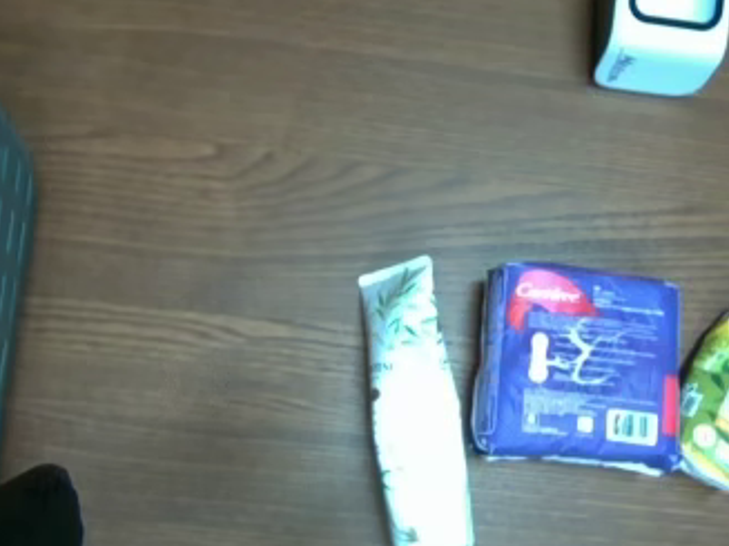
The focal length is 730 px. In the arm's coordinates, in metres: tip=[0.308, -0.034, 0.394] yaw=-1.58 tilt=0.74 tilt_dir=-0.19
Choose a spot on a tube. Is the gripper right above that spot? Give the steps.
Tube: at (415, 415)
Going straight down, the gripper lands at: (341, 461)
Offset right in the picture ≈ 0.043 m
Offset up in the picture ≈ 0.029 m
Picture right, in the arm's axes = (cos(yaw), sin(yaw)) = (cos(-1.58), sin(-1.58)) = (-0.009, -1.000)
Picture up, in the arm's axes = (-sin(yaw), cos(yaw)) = (1.000, -0.009)
Move = offset right × picture right + offset up × picture up = 0.043 × (-0.009, -1.000) + 0.029 × (1.000, -0.009) = (0.029, -0.043) m
New position = tip + move = (0.308, -0.034) + (0.029, -0.043) = (0.337, -0.077) m
Distance to move = √(0.029² + (-0.043)²) = 0.052 m
Lined up (within 0.02 m)? 0.052 ≥ 0.02, so no
